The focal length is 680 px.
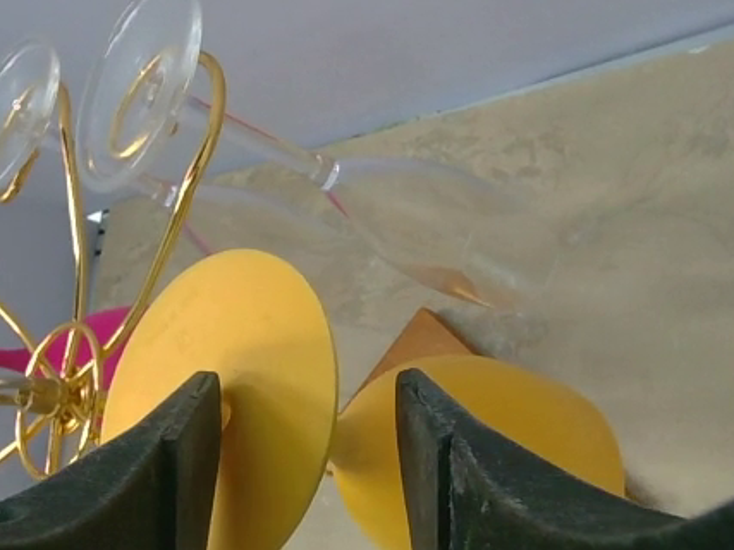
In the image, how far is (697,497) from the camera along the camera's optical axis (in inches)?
15.22

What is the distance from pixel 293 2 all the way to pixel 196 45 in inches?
12.40

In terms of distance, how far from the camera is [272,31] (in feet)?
1.680

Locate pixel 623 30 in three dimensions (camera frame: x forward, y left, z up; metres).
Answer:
(0.484, -0.175, 0.167)

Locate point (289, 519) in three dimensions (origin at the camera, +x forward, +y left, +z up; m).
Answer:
(0.121, 0.014, -0.045)

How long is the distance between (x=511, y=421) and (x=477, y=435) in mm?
100

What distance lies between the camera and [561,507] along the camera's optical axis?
7.8cm

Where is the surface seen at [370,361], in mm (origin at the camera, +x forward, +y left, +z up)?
(549, -2, -71)

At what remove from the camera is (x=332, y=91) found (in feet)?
1.922

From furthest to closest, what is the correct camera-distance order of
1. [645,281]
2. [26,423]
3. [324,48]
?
[324,48], [645,281], [26,423]

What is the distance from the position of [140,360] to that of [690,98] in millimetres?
414

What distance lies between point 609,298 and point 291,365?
358 millimetres

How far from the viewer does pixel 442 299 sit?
1.715 ft

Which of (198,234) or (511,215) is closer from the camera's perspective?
(511,215)

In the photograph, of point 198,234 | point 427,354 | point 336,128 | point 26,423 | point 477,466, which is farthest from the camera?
point 198,234

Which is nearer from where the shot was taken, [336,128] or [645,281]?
[645,281]

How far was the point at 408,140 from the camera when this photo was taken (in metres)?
0.588

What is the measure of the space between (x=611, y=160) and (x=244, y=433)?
1.321 feet

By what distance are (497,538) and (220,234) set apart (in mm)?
661

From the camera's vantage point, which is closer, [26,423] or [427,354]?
[26,423]

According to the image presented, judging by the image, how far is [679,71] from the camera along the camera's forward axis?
0.462 meters

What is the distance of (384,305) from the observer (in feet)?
1.824

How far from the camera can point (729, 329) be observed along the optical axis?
0.401 meters
